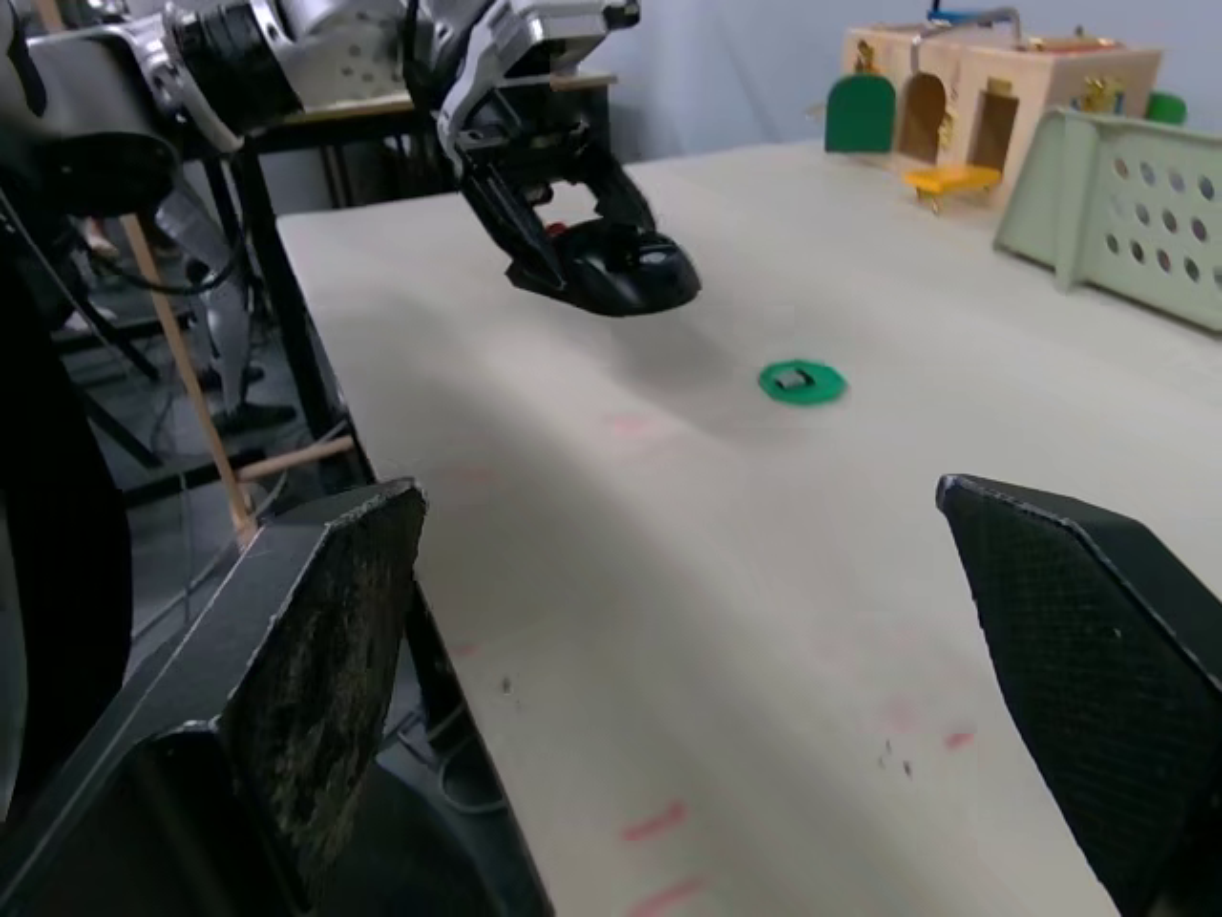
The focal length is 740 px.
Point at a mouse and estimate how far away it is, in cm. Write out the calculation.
Pixel: (625, 272)
Endpoints: (570, 283), (680, 250)
Span in the image = √((680 − 570)² + (283 − 250)²) = 115 px
Actual span ≈ 5.9 cm
Distance = focal length × actual span ÷ span in the image = 740 × 5.9 ÷ 115 = 38.0 cm
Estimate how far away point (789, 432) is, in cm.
38.7
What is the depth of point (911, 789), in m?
0.221
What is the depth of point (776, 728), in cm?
24.0
